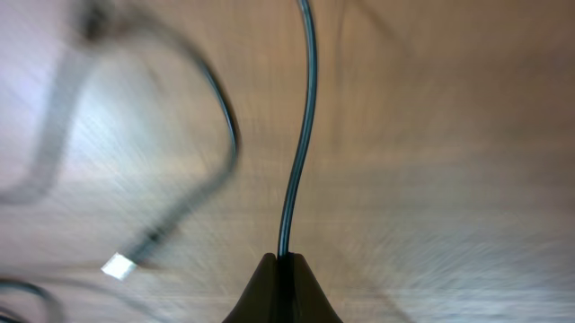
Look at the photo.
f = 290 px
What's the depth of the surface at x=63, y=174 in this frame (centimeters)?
About 16.7cm
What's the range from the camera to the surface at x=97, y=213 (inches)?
About 6.6in
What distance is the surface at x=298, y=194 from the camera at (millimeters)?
About 161mm
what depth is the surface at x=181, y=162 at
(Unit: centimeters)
About 16.3cm
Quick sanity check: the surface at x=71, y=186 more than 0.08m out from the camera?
Yes
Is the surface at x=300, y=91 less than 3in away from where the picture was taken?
No
